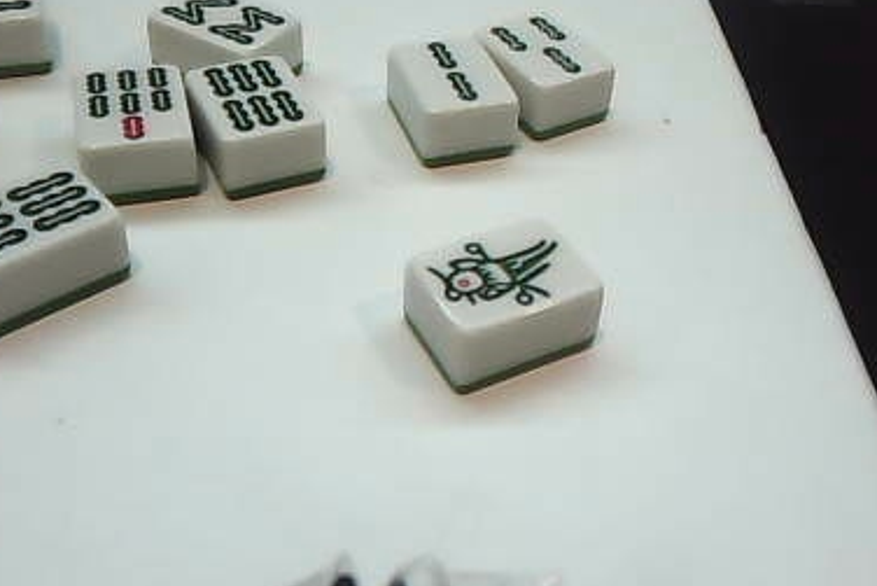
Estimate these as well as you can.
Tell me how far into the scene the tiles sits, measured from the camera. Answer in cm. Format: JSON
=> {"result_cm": 26.5}
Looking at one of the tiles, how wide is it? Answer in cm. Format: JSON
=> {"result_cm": 4.9}
